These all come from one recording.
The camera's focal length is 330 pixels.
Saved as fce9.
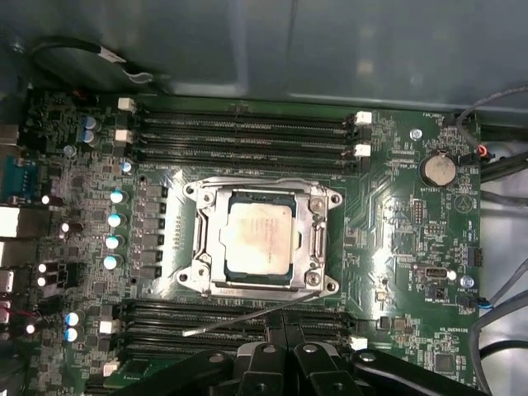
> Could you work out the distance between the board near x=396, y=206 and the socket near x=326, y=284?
7cm
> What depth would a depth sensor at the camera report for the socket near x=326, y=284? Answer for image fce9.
21cm
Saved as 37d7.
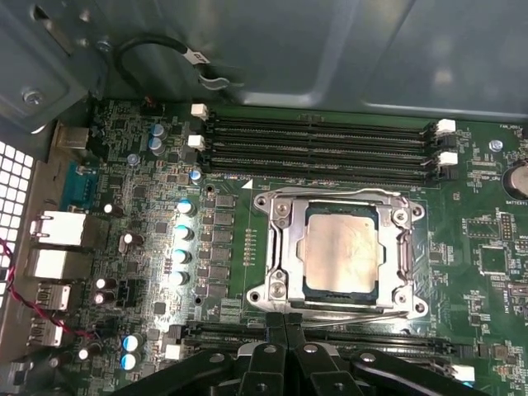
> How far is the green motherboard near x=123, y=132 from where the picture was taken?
21cm
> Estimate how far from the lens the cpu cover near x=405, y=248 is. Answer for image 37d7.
19cm
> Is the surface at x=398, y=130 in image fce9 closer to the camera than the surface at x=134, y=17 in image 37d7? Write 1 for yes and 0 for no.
0
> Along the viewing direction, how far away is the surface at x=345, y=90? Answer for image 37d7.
19cm
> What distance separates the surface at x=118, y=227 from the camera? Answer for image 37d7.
20cm
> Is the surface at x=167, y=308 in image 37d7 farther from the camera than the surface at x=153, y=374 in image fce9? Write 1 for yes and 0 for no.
1
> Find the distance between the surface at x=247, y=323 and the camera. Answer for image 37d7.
18cm
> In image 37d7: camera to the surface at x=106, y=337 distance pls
17cm
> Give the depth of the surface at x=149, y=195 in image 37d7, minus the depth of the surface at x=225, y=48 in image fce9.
4cm
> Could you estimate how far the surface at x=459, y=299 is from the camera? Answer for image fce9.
21cm
